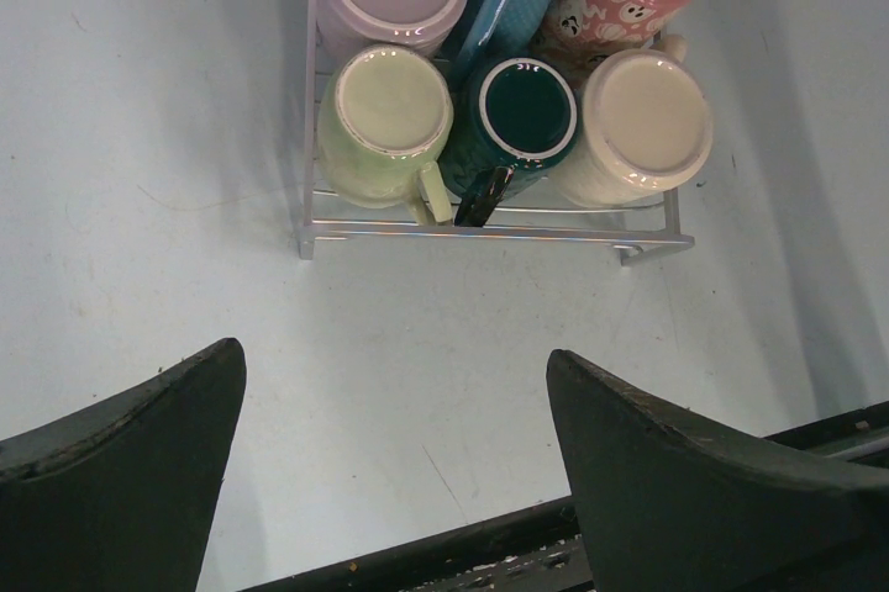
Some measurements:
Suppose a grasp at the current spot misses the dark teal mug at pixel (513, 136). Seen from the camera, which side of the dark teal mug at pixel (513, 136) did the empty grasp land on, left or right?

left

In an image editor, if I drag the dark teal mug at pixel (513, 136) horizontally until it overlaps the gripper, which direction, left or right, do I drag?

left

